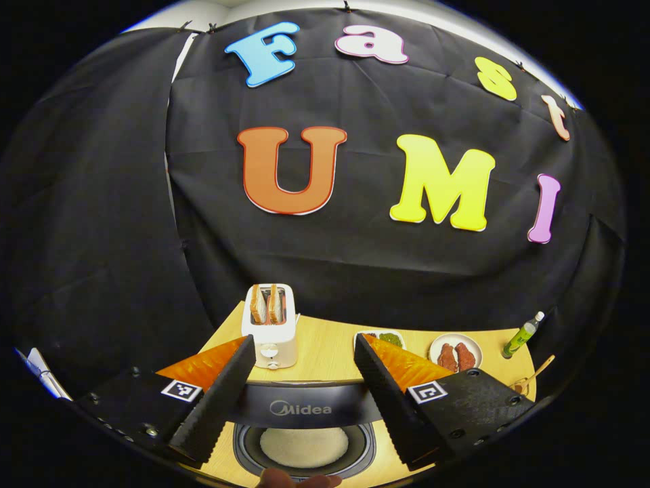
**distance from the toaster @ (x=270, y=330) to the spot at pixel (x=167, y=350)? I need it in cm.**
Looks like 75.4 cm.

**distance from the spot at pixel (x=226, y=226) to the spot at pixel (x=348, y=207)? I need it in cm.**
Looks like 40.7 cm.

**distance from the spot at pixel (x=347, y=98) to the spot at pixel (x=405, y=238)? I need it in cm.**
Looks like 51.5 cm.

